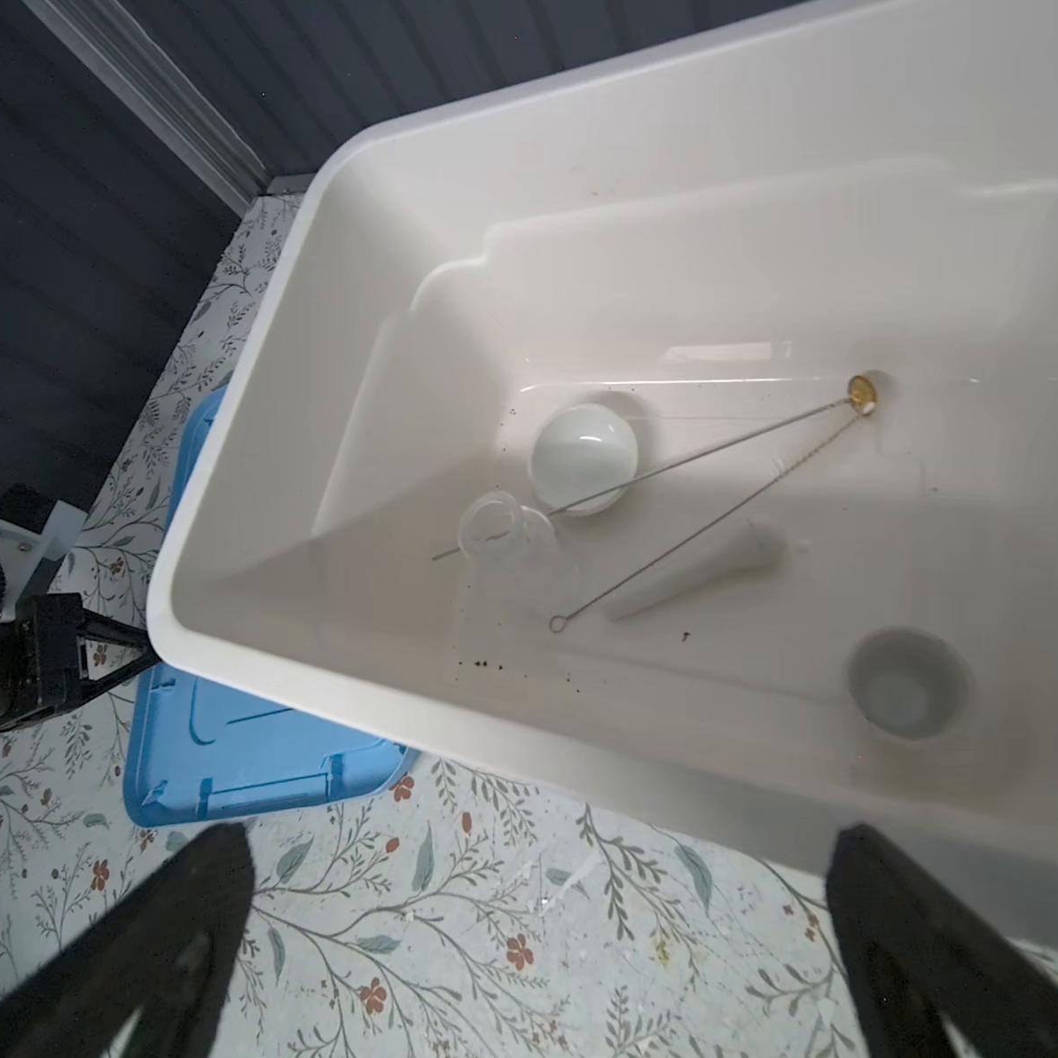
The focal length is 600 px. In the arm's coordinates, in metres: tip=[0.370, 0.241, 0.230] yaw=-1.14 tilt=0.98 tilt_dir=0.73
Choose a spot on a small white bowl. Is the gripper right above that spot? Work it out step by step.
Small white bowl: at (586, 441)
Where the gripper would land: (721, 837)
Gap right in the picture: about -0.049 m
Gap up in the picture: about 0.199 m
Picture right, in the arm's axes = (cos(yaw), sin(yaw)) = (cos(-1.14), sin(-1.14)) = (0.418, -0.909)
Picture up, in the arm's axes = (-sin(yaw), cos(yaw)) = (0.909, 0.418)
Move = gap right * picture right + gap up * picture up = -0.049 * (0.418, -0.909) + 0.199 * (0.909, 0.418) = (0.160, 0.128) m
Goal = tip + move = (0.370, 0.241) + (0.160, 0.128) = (0.530, 0.369) m
Distance to move = sqrt(0.160^2 + 0.128^2) = 0.205 m
Lined up (within 0.02 m)? 0.205 >= 0.02, so no
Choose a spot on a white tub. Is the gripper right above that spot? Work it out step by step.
White tub: at (1047, 208)
Where the gripper would land: (721, 837)
Gap right in the picture: about 0.153 m
Gap up in the picture: about 0.188 m
Picture right, in the arm's axes = (cos(yaw), sin(yaw)) = (cos(-1.14), sin(-1.14)) = (0.418, -0.909)
Picture up, in the arm's axes = (-sin(yaw), cos(yaw)) = (0.909, 0.418)
Move = gap right * picture right + gap up * picture up = 0.153 * (0.418, -0.909) + 0.188 * (0.909, 0.418) = (0.235, -0.060) m
Goal = tip + move = (0.370, 0.241) + (0.235, -0.060) = (0.605, 0.181) m
Distance to move = sqrt(0.235^2 + (-0.060)^2) = 0.243 m
Lined up (within 0.02 m)? 0.243 >= 0.02, so no
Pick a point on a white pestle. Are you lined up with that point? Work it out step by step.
White pestle: at (752, 548)
Where the gripper would land: (721, 837)
Gap right in the picture: about 0.033 m
Gap up in the picture: about 0.125 m
Picture right, in the arm's axes = (cos(yaw), sin(yaw)) = (cos(-1.14), sin(-1.14)) = (0.418, -0.909)
Picture up, in the arm's axes = (-sin(yaw), cos(yaw)) = (0.909, 0.418)
Move = gap right * picture right + gap up * picture up = 0.033 * (0.418, -0.909) + 0.125 * (0.909, 0.418) = (0.127, 0.022) m
Goal = tip + move = (0.370, 0.241) + (0.127, 0.022) = (0.497, 0.263) m
Distance to move = sqrt(0.127^2 + 0.022^2) = 0.129 m
Lined up (within 0.02 m)? 0.129 >= 0.02, so no
